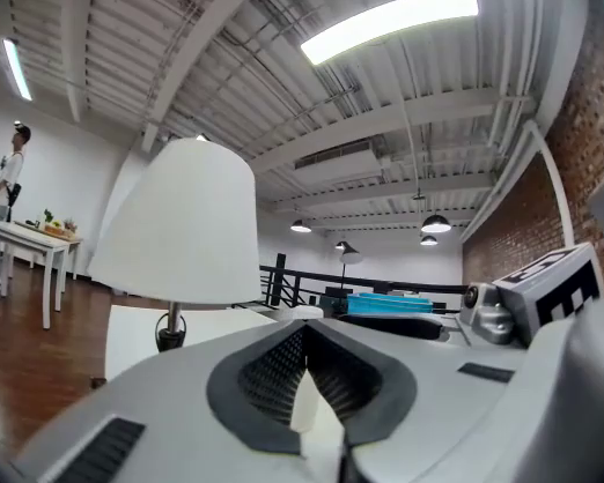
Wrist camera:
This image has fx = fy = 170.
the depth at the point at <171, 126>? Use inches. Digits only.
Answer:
82.7
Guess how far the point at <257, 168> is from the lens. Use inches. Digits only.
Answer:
111.9
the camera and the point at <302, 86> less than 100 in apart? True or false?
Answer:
true
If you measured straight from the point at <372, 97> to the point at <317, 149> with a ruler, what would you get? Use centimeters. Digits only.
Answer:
94.9
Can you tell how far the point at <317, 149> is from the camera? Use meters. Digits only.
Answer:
2.177
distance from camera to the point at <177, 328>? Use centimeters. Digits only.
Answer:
17.3
